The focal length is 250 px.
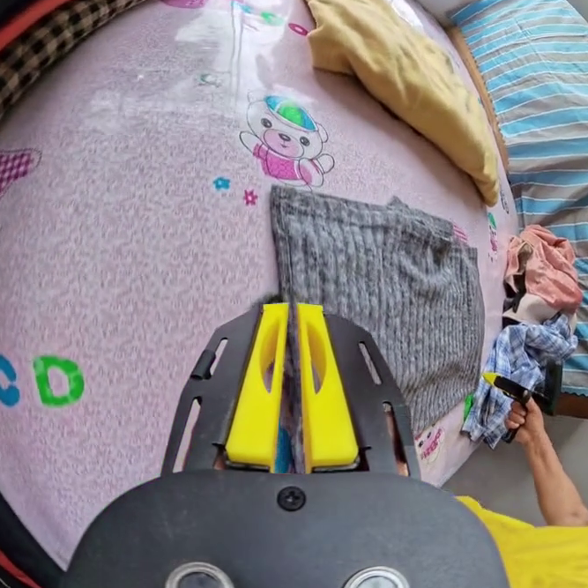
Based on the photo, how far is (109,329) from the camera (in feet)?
0.464

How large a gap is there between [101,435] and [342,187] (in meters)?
0.316

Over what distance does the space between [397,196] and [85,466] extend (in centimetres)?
43.4

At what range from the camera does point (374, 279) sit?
0.814 ft

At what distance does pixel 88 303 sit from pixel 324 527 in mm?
180

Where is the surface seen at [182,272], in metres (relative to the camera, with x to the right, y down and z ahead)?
(-0.081, -0.016, 0.171)

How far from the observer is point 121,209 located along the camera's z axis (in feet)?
0.484

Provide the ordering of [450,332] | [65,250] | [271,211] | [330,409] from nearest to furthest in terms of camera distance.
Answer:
[330,409], [65,250], [271,211], [450,332]

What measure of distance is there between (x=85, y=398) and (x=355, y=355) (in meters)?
0.178

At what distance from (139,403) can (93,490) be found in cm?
8.9

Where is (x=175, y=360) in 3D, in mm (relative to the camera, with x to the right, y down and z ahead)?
(-87, 49, 166)

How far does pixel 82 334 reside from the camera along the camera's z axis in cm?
12.8

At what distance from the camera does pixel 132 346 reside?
0.151 meters

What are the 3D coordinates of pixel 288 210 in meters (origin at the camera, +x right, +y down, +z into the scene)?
(-0.004, -0.074, 0.213)

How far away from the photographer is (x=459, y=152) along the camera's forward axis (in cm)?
35.4

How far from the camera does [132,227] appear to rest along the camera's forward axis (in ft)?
0.501

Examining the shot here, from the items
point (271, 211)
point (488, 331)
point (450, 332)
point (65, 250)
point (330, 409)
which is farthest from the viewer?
point (488, 331)

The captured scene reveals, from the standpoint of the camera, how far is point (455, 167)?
0.424 m

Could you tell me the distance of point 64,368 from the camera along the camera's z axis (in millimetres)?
117

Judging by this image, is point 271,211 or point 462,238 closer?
point 271,211

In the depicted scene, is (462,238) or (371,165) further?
(462,238)

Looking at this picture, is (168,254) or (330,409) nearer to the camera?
(330,409)

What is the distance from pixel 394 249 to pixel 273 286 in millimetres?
150
